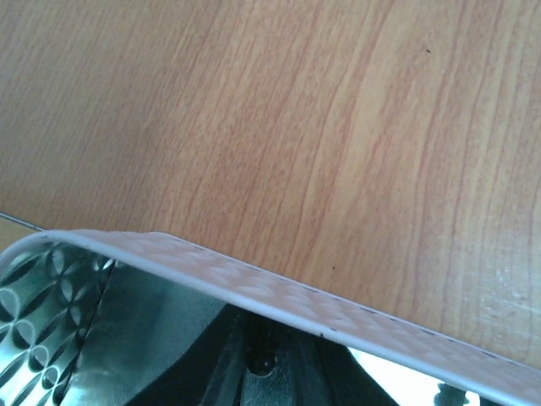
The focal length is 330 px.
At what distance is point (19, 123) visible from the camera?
0.381ft

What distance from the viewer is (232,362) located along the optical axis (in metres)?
0.06

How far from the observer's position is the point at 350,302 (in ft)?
0.33

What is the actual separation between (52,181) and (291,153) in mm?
82

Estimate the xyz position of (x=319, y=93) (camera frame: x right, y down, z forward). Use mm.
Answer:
(16, -36, 111)

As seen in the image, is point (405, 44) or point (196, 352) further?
point (405, 44)

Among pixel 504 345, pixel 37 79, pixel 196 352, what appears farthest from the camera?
pixel 37 79

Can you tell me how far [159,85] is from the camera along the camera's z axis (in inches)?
4.51

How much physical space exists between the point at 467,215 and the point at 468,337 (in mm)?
37

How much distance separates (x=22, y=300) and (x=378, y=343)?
0.07 meters

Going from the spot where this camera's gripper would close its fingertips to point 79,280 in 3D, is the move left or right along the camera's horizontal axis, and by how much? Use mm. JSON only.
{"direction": "left", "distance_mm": 51}

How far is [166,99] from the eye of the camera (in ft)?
0.37

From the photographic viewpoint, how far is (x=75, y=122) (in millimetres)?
115

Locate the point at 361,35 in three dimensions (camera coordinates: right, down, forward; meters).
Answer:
(0.031, -0.056, 0.112)

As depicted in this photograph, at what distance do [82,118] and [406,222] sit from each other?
0.12 m

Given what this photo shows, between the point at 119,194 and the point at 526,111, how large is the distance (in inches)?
5.35

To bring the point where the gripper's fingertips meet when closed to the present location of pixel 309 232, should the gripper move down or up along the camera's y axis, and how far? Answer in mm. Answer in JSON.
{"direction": "up", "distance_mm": 23}

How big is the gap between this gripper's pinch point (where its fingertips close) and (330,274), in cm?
2.2

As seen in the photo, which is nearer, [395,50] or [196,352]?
[196,352]

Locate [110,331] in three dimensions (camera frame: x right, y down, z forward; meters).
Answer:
(-0.051, 0.041, 0.104)

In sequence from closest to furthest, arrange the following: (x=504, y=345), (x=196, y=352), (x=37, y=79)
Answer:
1. (x=196, y=352)
2. (x=504, y=345)
3. (x=37, y=79)

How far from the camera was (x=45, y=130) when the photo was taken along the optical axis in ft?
0.38

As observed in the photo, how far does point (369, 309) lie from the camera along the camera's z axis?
0.10 meters

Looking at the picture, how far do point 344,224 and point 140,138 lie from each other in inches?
2.92

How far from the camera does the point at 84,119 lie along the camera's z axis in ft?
0.38

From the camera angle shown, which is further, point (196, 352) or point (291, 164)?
point (291, 164)

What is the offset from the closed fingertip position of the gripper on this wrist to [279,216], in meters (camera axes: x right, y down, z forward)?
(0.001, -0.028, 0.011)
